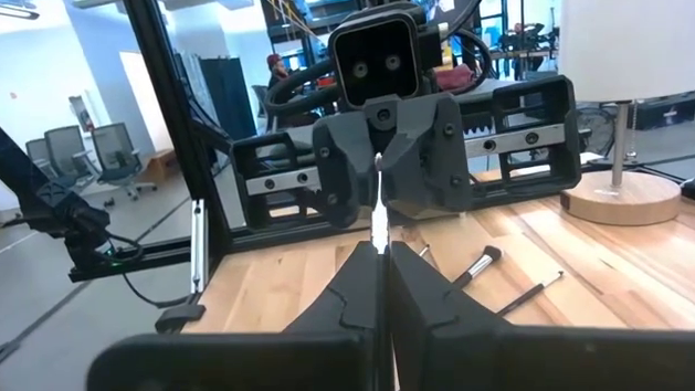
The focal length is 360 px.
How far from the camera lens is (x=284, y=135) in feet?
0.69

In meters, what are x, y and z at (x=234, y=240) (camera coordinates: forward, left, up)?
(0.618, 0.195, -0.077)

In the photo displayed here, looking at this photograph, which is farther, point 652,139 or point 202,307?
point 652,139

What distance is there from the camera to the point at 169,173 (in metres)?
4.59

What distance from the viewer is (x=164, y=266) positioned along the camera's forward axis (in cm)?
62.3

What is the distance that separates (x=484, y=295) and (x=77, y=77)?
505.5 centimetres

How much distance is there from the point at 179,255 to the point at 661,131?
426.4 centimetres

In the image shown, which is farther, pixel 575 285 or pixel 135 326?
pixel 135 326

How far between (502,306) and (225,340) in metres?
0.40

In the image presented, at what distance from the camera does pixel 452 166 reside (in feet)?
0.57

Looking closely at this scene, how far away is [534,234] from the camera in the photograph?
1.643 feet

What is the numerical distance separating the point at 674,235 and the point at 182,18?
502.3 centimetres

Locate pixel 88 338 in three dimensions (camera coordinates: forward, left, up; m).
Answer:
(1.835, 1.344, -0.744)

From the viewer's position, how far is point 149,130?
4.57 metres

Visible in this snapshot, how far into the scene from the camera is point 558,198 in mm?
588

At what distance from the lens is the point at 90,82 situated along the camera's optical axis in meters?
4.10

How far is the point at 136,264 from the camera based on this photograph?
2.019ft

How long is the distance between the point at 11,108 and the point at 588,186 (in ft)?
16.56

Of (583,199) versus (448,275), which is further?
(583,199)

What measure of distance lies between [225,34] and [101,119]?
71.45 inches

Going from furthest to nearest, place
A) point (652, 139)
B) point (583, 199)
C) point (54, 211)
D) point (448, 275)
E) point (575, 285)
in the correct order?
point (652, 139), point (54, 211), point (583, 199), point (448, 275), point (575, 285)

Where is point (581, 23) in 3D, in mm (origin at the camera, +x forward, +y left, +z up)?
(442, -289, 212)

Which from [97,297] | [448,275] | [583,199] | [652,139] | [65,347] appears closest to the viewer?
[448,275]
